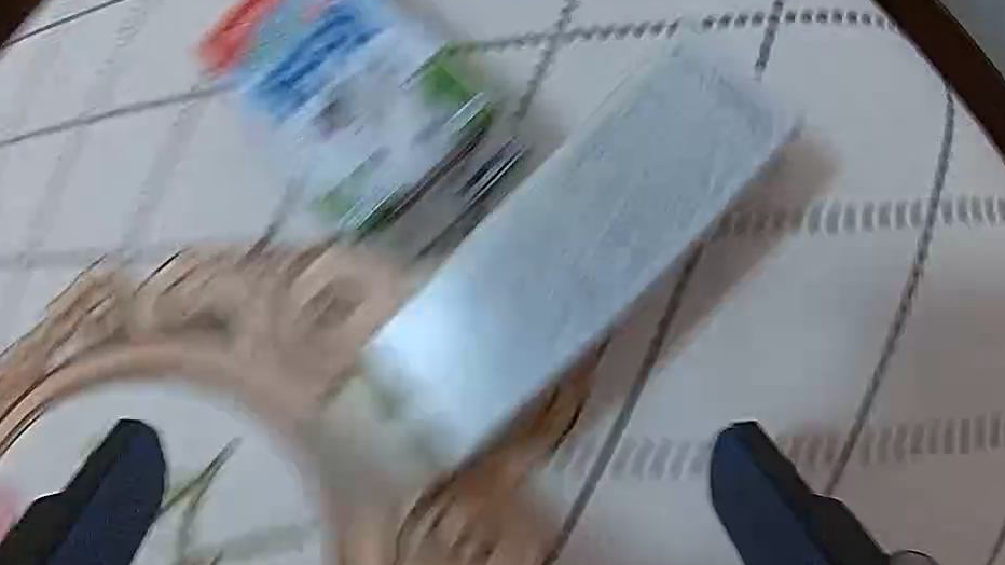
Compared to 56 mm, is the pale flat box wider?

Nope

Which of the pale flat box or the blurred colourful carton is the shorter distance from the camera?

The pale flat box

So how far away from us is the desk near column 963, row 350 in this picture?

124 mm

